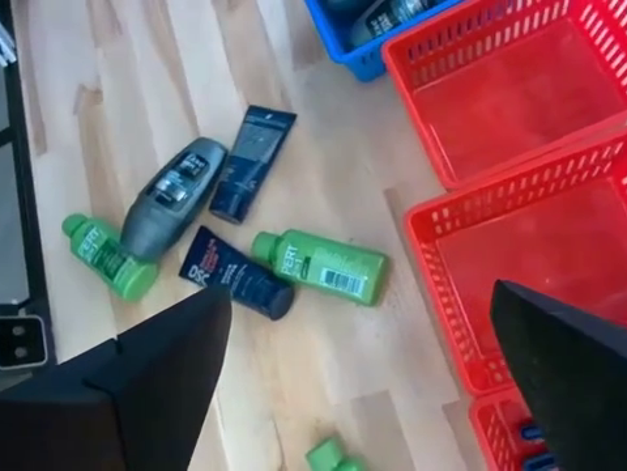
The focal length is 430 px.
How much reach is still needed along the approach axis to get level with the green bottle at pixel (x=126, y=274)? That'd be 213 millimeters.
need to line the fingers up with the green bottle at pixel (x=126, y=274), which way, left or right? Easy: left.
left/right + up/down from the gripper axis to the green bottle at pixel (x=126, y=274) Go 177 millimeters to the left and 93 millimeters down.
